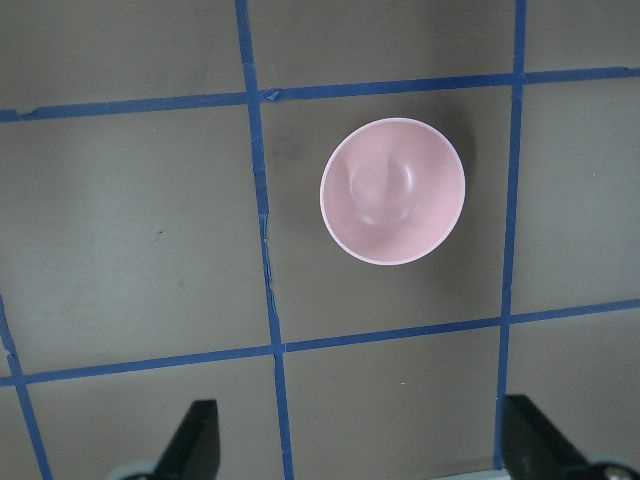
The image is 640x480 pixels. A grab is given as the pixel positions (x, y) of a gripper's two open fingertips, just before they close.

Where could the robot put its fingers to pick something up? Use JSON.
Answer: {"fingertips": [[397, 169], [433, 118]]}

